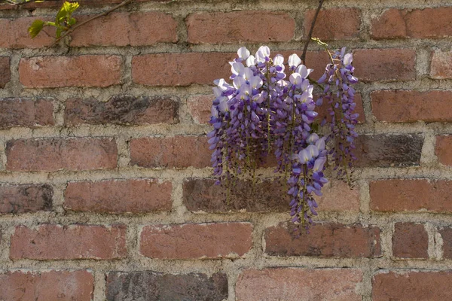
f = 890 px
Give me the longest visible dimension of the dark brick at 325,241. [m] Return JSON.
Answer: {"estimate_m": 0.21}
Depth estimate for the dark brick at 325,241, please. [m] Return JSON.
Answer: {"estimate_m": 1.63}
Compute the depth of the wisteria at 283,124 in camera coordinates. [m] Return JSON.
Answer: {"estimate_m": 1.53}
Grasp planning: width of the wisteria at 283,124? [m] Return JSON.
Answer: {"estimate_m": 0.27}
